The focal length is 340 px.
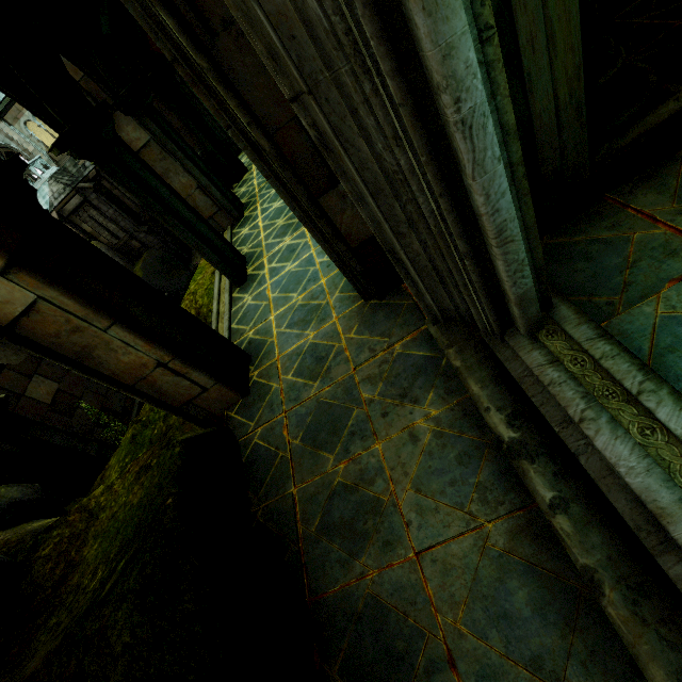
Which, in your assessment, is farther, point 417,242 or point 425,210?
point 417,242

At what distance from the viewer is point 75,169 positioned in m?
25.2

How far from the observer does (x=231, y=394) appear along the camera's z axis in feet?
15.2

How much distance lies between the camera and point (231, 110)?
269cm

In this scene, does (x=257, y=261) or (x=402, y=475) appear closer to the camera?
(x=402, y=475)

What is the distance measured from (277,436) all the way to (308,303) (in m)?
2.06

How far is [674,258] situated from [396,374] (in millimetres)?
2260

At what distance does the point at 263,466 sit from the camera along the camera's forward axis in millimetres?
3885

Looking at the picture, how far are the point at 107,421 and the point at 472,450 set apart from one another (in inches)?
526

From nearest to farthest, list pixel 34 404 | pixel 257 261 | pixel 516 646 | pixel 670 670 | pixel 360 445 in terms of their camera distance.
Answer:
pixel 670 670 → pixel 516 646 → pixel 360 445 → pixel 257 261 → pixel 34 404

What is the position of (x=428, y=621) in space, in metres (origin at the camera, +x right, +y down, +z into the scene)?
(0.60, 1.91, 2.31)

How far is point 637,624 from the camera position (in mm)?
1604

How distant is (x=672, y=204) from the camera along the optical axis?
2408 millimetres

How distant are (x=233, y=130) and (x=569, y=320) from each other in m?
2.98

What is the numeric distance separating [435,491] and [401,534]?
0.43 m

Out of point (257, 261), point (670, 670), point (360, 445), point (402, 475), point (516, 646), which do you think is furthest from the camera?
point (257, 261)

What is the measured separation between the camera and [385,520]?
111 inches

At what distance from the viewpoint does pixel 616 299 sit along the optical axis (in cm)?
229

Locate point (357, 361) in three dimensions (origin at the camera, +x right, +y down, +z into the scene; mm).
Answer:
(191, 241, 3949)

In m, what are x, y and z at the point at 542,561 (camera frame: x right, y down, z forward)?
(1.28, 1.40, 2.17)

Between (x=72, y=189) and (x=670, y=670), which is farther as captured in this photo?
(x=72, y=189)

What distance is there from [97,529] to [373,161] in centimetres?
476

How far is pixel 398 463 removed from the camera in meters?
3.03
